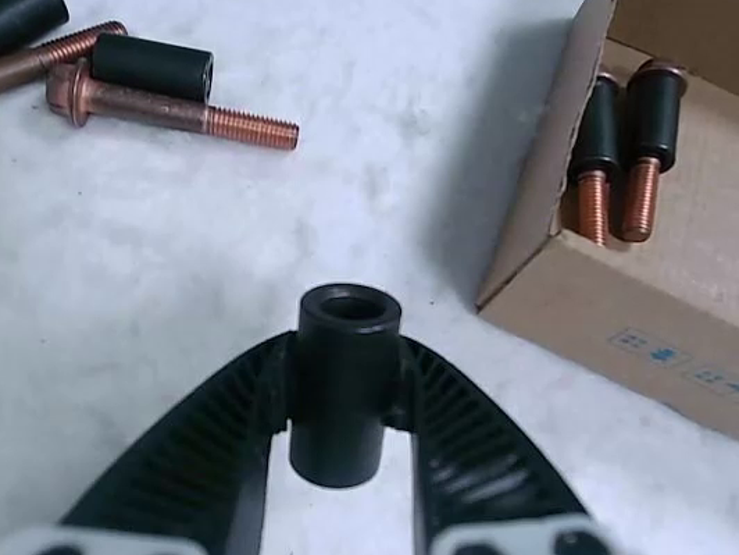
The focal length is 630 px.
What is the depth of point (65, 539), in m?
0.07
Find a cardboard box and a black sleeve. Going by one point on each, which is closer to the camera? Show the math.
Cardboard box: at (641, 313), depth ≈ 15.1 cm
Black sleeve: at (346, 402), depth ≈ 11.9 cm
Depths: 11.9 < 15.1
Closer: black sleeve
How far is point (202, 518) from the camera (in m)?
0.08
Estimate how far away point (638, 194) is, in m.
0.20
